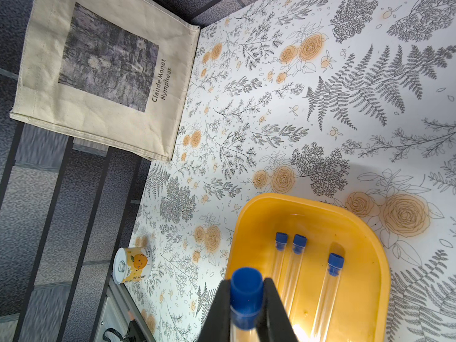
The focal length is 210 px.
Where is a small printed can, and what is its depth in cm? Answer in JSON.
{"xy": [133, 259], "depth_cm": 48.1}
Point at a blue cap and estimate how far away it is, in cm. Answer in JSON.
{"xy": [245, 280], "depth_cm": 8.6}
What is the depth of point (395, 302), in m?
0.20
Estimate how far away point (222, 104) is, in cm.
44.2
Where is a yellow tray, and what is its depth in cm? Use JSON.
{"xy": [336, 232], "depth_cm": 24.0}
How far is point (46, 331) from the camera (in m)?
0.57
